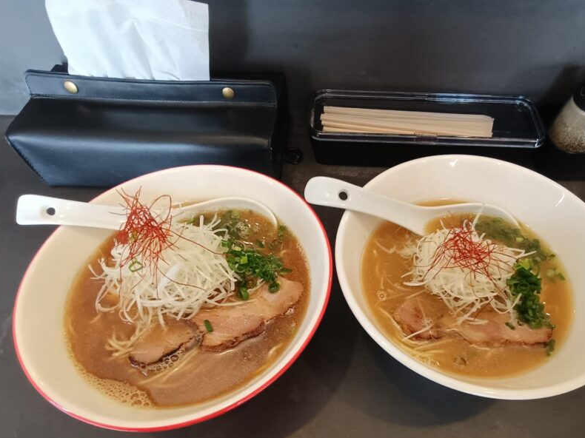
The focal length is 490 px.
- Is the breadth of the bowl of shoyu ramen at (x=172, y=302) smaller than 10 cm? Write 1 for yes and 0 for no.
- 0
- Okay, and how long is the black napkin holder at (x=146, y=126), in centimeters?
- 23.3 cm.
- I need the length of the white ceramic soup spoon at (x=113, y=213). I need it in centimeters.
- 18.4 cm.
